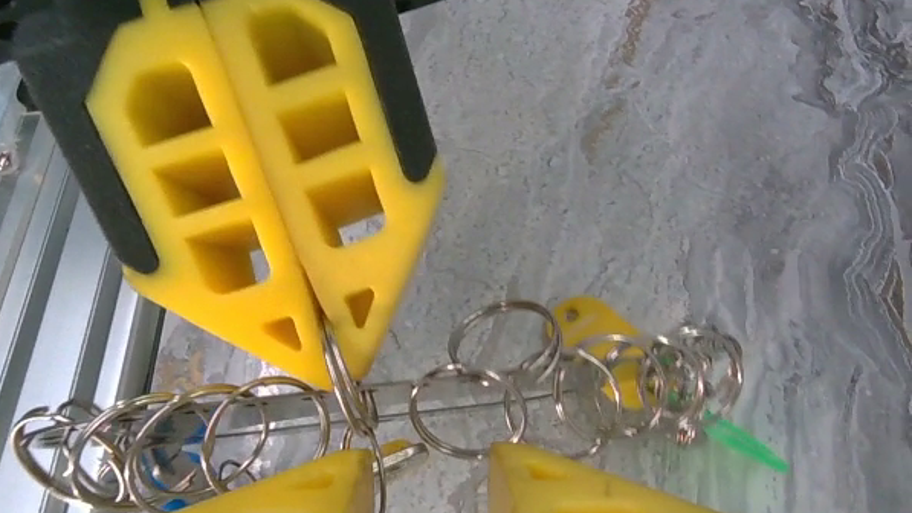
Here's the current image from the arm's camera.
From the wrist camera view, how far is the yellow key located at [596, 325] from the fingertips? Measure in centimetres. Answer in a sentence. The separation between the fingertips and the yellow key located at [596, 325] measures 12.2 cm.
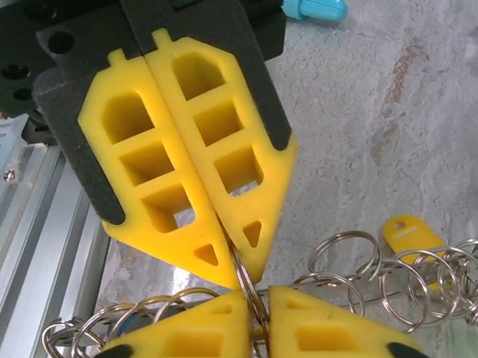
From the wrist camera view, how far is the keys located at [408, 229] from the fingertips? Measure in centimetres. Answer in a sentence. The separation between the fingertips and the keys located at [408, 229] measures 11.5 cm.
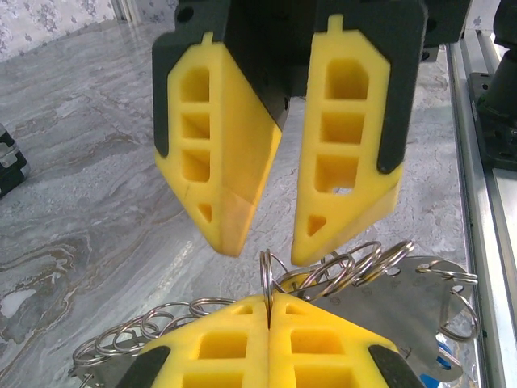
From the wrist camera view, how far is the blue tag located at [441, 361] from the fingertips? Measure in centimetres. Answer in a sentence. The separation between the fingertips and the blue tag located at [441, 361] measures 7.7 cm.
